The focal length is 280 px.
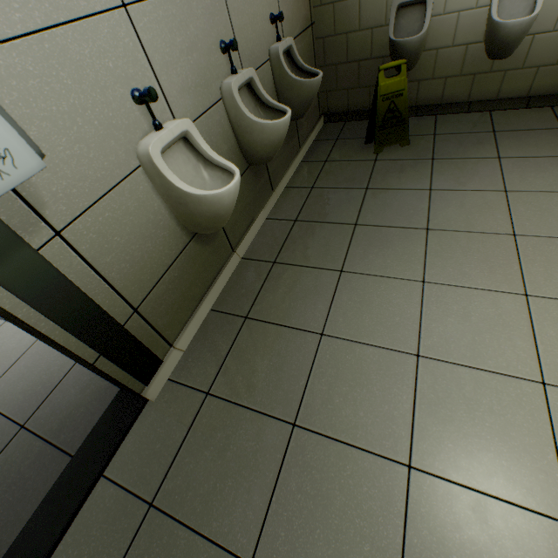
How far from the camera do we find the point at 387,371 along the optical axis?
1396mm

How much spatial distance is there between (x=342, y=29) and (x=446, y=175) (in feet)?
6.34

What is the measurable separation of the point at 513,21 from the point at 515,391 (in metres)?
2.82

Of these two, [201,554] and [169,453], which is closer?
[201,554]

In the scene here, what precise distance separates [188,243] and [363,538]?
156 centimetres

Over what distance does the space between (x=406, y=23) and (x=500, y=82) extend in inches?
42.7

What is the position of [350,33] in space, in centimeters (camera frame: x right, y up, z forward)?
(74, 252, 287)

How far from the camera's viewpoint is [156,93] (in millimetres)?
1203

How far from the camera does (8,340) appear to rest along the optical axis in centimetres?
211

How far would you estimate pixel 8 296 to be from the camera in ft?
2.99

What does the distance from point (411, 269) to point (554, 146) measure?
1.86 metres

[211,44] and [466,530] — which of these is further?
[211,44]

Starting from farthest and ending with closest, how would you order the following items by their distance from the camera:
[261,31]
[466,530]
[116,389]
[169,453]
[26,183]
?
[261,31] → [116,389] → [169,453] → [466,530] → [26,183]

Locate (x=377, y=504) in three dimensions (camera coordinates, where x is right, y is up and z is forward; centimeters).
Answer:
(38, -87, 108)

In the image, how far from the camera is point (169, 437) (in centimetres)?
140

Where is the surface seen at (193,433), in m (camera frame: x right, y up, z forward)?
(-0.43, -0.77, 1.39)

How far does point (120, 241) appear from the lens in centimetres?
125

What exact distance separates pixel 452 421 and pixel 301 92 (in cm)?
249

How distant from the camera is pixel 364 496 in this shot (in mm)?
1099

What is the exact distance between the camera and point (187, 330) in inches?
67.6

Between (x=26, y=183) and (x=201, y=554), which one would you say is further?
(x=201, y=554)

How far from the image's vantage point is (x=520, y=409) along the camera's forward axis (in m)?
1.18

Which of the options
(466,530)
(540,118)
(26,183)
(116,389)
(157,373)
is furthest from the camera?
(540,118)
